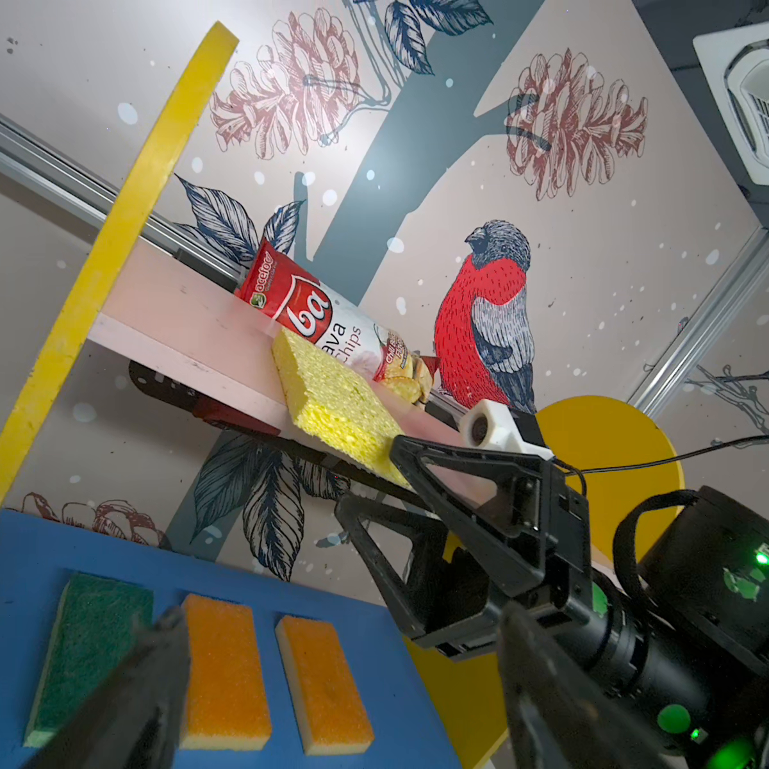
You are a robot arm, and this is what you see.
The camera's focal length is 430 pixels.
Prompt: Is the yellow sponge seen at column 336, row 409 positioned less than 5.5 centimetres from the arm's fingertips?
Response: Nope

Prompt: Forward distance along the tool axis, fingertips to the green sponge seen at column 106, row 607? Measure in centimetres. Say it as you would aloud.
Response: Eighteen centimetres

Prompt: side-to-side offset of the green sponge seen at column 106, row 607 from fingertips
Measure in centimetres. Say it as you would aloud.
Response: Nineteen centimetres to the left

